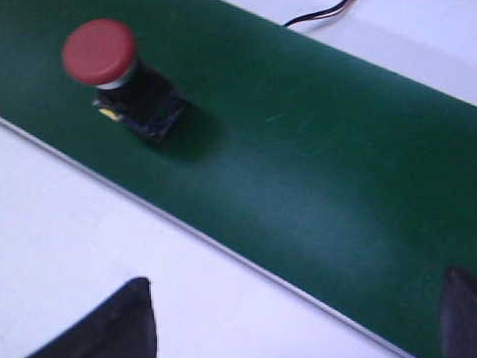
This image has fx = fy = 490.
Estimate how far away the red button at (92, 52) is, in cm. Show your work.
Actual size ≈ 3.7 cm
Edges: (63, 52), (135, 52)
Size in the image = 135 - 63 = 72 px
Distance from the camera = focal length · actual size / size in the image = 490 · 3.7 / 72 = 25.2 cm
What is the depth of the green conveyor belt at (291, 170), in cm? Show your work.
Actual size ≈ 14.3 cm
Edges: (254, 261), (340, 51)
Size in the image = √((340 - 254)² + (261 - 51)²) = 227 px
Distance from the camera = focal length · actual size / size in the image = 490 · 14.3 / 227 = 30.9 cm
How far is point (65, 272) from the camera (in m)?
0.362
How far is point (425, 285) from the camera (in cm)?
26.3
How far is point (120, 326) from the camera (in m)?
0.092
